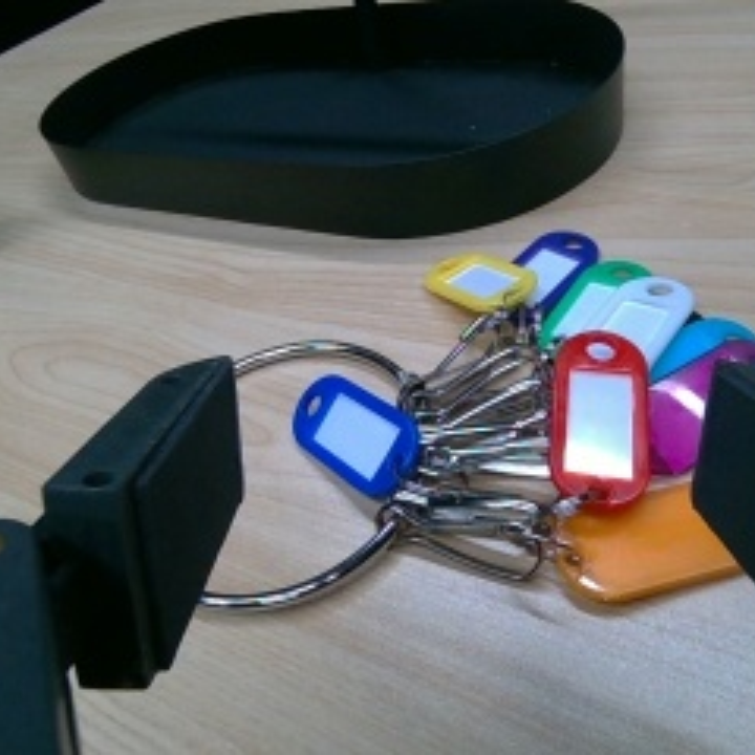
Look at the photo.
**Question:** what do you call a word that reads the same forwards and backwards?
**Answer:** it's called a palindrome, like 'level'.

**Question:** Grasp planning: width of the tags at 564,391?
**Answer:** 21 millimetres.

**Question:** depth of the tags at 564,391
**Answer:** 155 millimetres.

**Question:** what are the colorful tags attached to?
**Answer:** they're clipped onto a large metal ring.

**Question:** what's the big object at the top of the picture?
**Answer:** a black tray with rounded ends

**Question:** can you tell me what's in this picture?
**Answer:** a bunch of colorful key tags on a big metal ring sits on a light wood surface, with a black tray behind it and dark gripper fingers at the sides.

